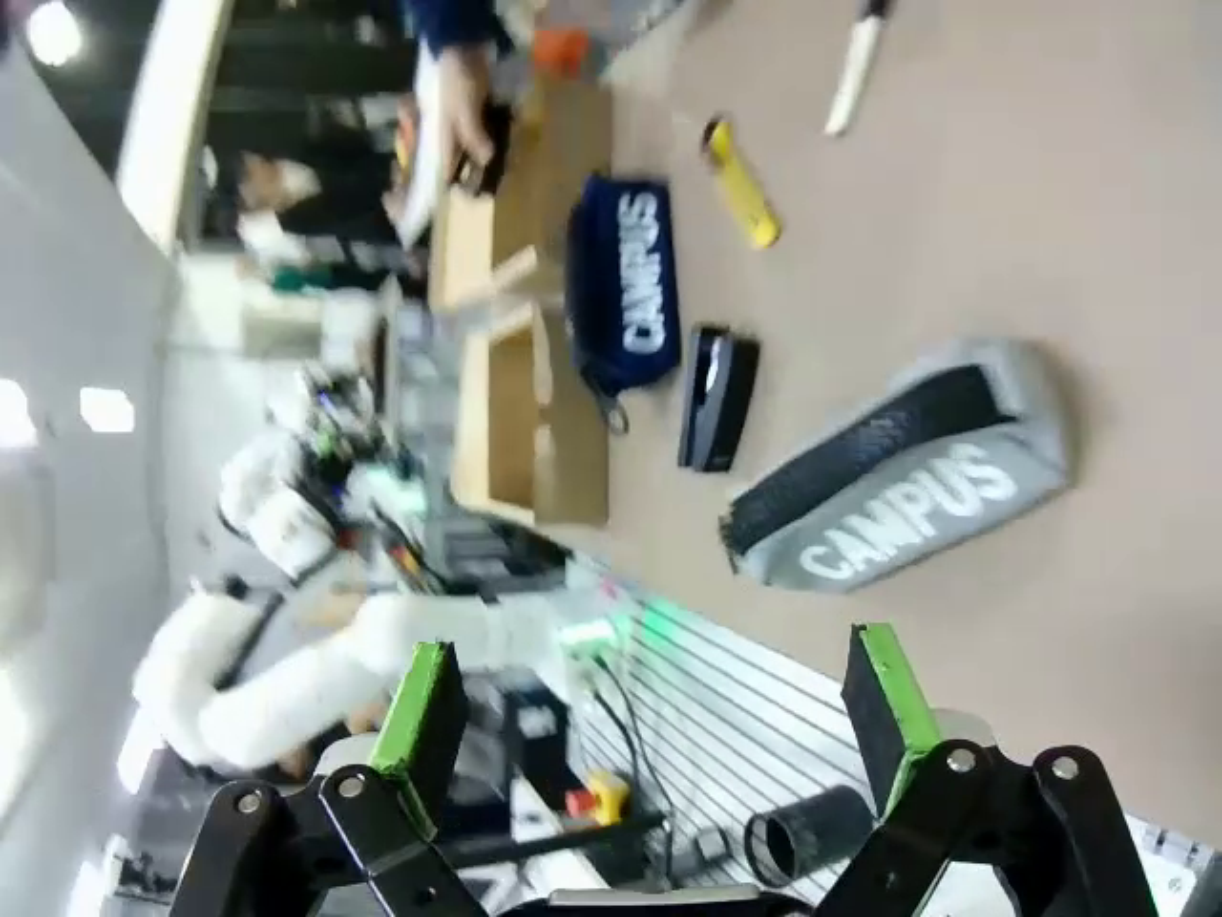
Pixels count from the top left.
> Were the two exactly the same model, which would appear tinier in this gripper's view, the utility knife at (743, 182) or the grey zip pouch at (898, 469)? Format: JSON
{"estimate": "the utility knife"}
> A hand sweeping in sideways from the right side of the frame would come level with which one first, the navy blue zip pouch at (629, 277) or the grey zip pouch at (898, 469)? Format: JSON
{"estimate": "the grey zip pouch"}
